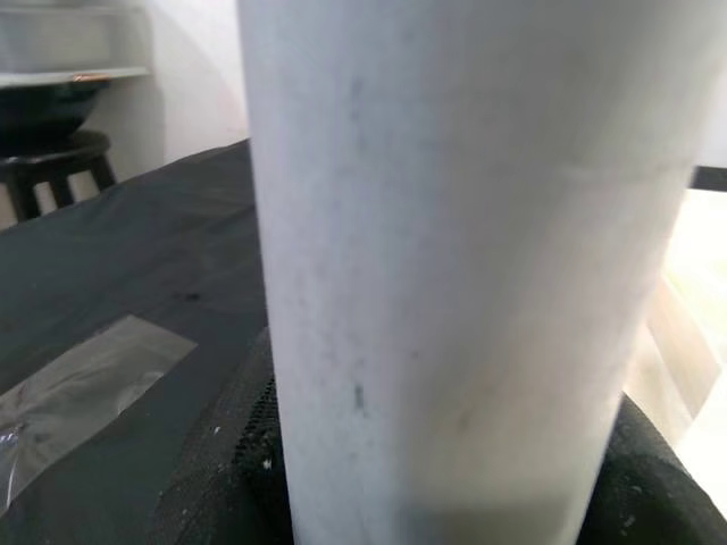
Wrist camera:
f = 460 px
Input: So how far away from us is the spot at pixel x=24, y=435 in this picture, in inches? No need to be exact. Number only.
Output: 8
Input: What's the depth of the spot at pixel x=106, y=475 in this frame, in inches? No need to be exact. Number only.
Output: 7
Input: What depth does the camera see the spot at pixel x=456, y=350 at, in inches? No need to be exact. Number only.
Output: 2
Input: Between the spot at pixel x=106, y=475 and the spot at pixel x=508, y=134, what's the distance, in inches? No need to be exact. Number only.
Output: 8
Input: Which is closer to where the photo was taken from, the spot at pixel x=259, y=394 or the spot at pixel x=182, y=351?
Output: spot at pixel x=259, y=394
